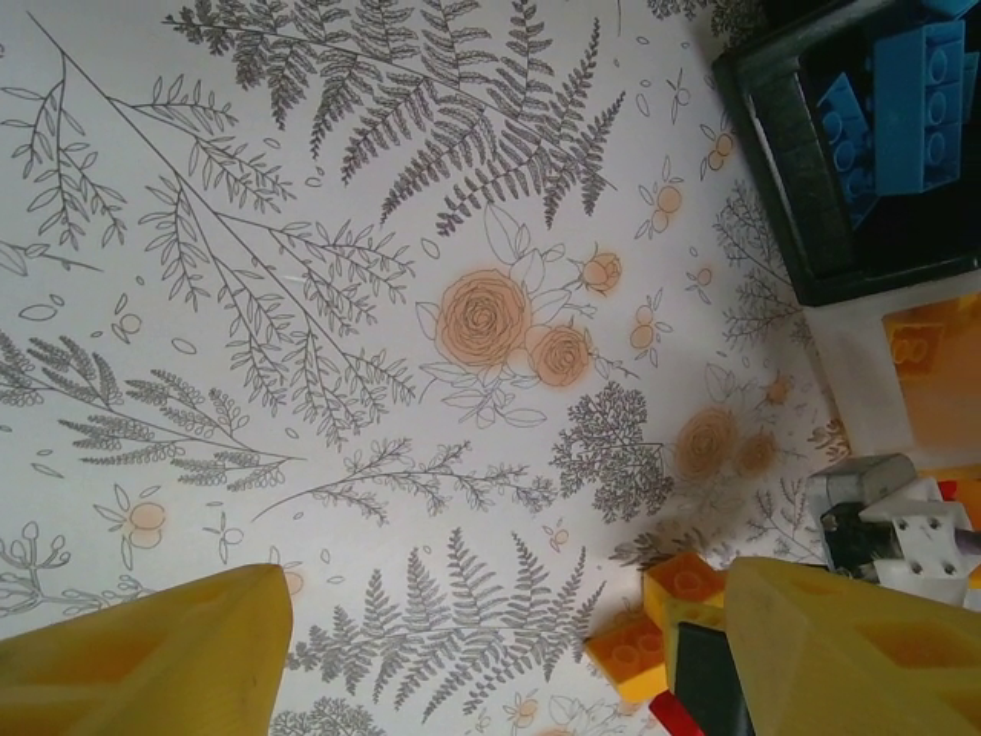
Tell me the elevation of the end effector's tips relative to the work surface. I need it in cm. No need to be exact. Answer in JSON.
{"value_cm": 14}
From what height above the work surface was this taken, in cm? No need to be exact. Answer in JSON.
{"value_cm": 21}
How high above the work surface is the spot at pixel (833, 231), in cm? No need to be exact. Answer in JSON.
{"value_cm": 4}
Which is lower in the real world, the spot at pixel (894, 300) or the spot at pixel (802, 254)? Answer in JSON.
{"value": "spot at pixel (802, 254)"}
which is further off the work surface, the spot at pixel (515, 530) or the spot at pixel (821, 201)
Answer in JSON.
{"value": "spot at pixel (821, 201)"}
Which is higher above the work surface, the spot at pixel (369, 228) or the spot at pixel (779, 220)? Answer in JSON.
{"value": "spot at pixel (779, 220)"}
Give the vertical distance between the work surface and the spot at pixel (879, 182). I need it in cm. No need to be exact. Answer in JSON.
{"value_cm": 4}
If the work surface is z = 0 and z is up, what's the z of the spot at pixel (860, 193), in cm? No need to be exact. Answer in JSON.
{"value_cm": 3}
